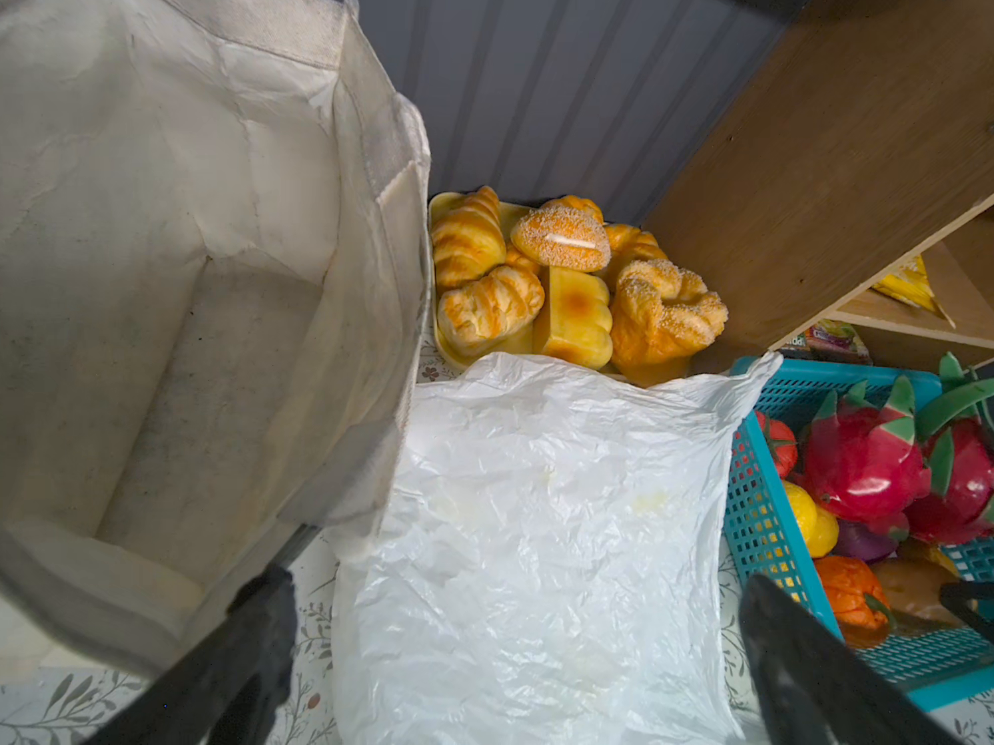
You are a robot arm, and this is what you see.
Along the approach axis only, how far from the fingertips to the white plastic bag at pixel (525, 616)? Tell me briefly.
Around 0.129 metres to go.
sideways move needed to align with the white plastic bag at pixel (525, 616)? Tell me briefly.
Around 0.009 metres to the right.
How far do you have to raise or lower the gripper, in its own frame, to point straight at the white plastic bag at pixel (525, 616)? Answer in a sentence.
Jog 0.194 metres down.
